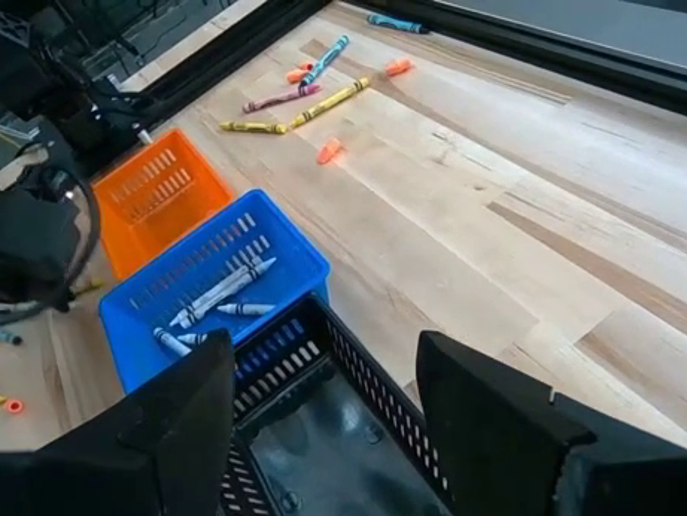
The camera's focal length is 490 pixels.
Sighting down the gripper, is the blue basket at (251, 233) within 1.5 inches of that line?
No.
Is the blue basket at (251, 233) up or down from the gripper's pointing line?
Down.
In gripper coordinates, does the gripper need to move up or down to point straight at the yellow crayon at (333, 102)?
Up.
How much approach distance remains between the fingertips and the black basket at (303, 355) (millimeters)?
190 millimeters.
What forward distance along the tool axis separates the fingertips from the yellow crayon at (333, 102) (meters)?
0.430 meters.
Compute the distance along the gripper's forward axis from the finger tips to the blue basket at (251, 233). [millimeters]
280 millimeters.
